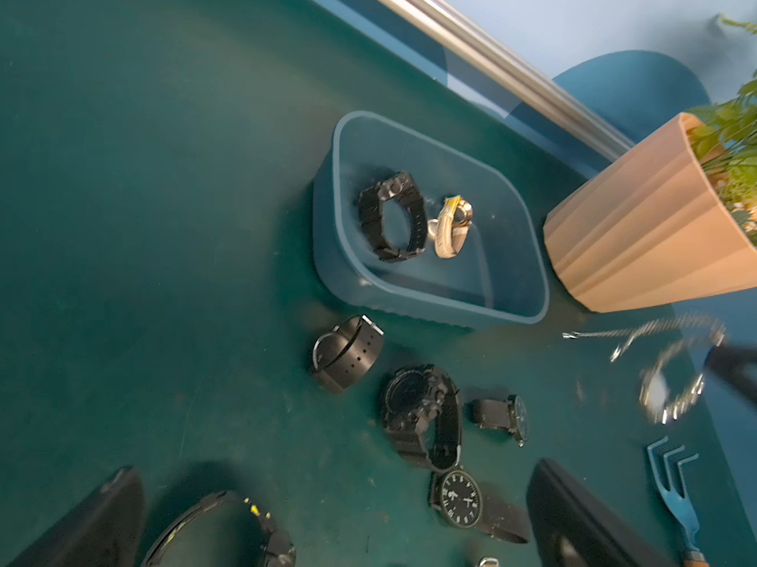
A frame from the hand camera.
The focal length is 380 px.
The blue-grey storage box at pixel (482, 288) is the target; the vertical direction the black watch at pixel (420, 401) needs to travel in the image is up.
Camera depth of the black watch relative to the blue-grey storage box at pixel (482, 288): closer.
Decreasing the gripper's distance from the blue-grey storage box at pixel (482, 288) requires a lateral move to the right.
